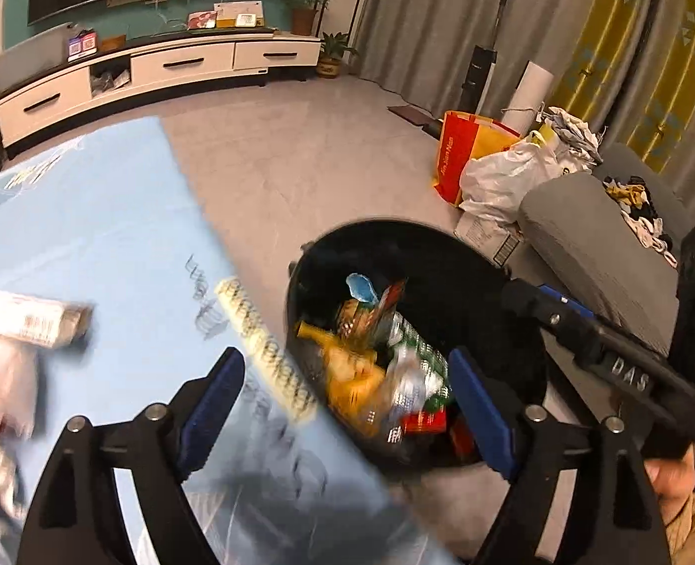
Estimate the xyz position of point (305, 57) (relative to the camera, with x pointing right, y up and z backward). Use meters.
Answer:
(-0.272, 1.450, -1.577)

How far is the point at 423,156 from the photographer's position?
53.18 inches

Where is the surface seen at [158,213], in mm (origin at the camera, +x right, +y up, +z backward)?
(-166, 59, -228)

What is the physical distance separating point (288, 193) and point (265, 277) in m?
0.35

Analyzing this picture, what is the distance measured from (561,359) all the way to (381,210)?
71.7cm

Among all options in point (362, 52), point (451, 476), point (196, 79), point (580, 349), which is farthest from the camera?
point (362, 52)

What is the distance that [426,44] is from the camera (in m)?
1.58

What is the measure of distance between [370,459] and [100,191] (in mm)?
336

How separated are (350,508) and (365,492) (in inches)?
0.51

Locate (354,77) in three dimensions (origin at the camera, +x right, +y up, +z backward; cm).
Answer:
(5.9, 164.8, -208.4)

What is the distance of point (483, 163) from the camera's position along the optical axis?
795mm

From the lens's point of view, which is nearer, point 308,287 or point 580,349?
point 580,349

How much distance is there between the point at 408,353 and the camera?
12.51 inches

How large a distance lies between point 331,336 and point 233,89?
5.946 feet

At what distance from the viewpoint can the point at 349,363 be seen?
300 mm

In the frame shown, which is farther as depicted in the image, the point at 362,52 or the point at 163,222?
the point at 362,52

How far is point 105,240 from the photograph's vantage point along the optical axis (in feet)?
0.65

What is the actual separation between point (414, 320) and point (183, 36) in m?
1.76

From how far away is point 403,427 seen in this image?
30.3 centimetres

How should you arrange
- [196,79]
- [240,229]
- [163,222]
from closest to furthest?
[163,222], [240,229], [196,79]

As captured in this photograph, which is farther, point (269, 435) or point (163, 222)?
point (163, 222)

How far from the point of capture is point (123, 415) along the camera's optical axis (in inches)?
5.15

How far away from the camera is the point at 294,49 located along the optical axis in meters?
1.49
